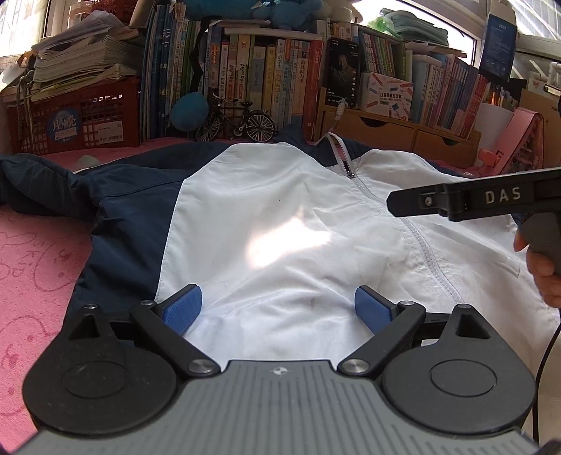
<question>Tell me how far into the scene the spot at pixel (356, 408) sits, measured from the camera.</question>
<answer>4.5 centimetres</answer>
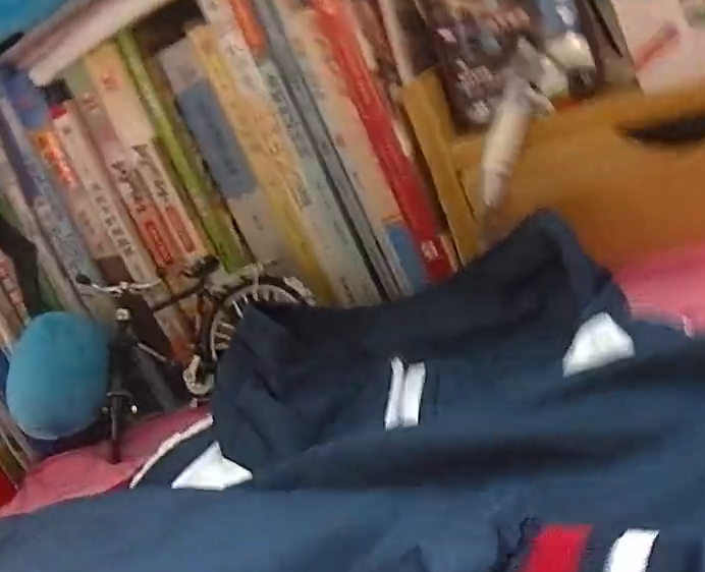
<question>Tell me how far into the scene the spot at pixel (28, 18) sits, measured from the camera.</question>
<answer>44.1 centimetres</answer>
